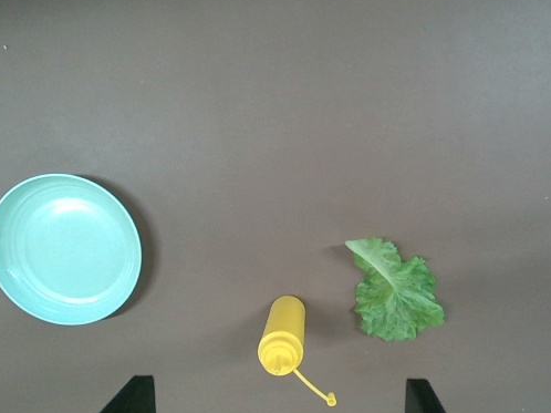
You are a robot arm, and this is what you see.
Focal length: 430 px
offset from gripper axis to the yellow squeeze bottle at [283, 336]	Left: 17 mm / down: 81 mm.
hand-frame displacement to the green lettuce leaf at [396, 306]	Right: 126 mm / down: 83 mm / forward: 396 mm.
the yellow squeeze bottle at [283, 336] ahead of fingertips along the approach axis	280 mm.
